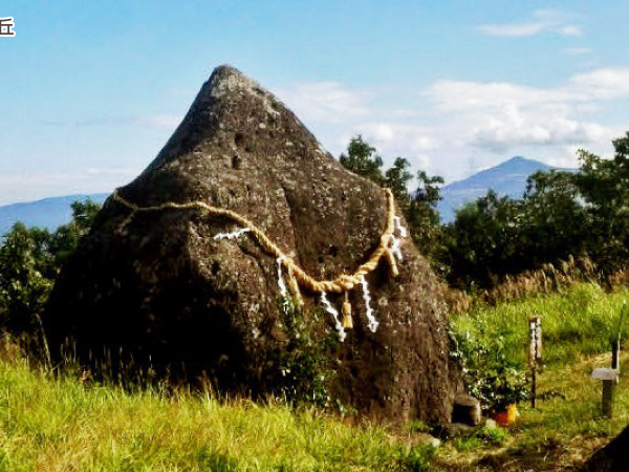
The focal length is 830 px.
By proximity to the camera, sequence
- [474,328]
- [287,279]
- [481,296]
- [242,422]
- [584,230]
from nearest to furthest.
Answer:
[242,422] → [287,279] → [474,328] → [481,296] → [584,230]

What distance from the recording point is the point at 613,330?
43.8ft

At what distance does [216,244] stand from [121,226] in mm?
1233

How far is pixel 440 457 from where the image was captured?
769 centimetres

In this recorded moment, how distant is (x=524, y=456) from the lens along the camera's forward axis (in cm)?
746

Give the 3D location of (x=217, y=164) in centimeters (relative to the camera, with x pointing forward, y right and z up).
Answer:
(901, -105, 78)

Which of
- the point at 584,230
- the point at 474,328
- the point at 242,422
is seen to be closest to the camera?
the point at 242,422

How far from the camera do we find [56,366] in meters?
8.35

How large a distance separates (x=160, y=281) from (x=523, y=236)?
64.9ft

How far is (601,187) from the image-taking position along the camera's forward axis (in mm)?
23397

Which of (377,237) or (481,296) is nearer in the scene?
(377,237)

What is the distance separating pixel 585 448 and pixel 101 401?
4.26m

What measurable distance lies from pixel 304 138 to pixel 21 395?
4.50 m

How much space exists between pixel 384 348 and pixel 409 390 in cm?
54

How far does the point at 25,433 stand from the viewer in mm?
5988

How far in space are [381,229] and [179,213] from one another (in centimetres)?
230

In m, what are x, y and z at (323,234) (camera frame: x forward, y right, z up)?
(9.13, 0.10, 0.02)

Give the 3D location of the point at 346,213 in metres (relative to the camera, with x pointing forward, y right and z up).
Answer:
(9.30, 0.36, 0.25)

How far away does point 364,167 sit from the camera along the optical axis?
82.9 ft

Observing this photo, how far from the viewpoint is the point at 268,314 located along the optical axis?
808 cm

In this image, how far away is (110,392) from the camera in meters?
7.38

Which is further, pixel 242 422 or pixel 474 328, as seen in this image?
pixel 474 328
